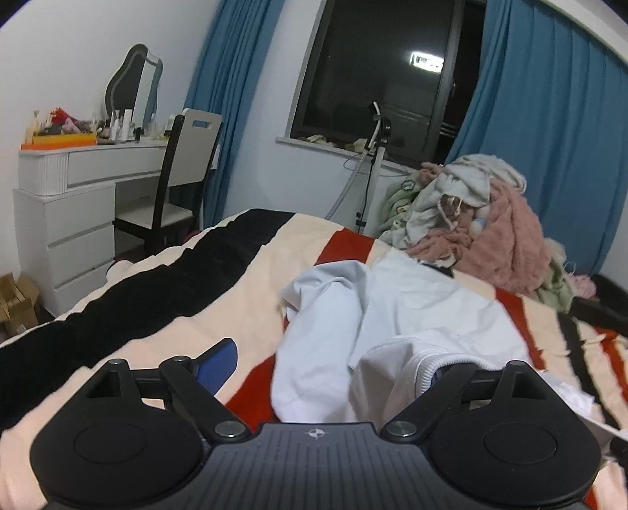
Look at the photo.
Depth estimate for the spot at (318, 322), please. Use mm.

Maybe 311 mm.

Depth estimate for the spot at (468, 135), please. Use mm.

Maybe 1407 mm.

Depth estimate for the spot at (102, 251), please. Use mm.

Maybe 1046 mm.

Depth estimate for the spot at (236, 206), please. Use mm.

Maybe 2063 mm.

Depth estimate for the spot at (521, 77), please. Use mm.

Maybe 1155 mm.

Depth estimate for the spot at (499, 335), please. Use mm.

Maybe 395 mm.

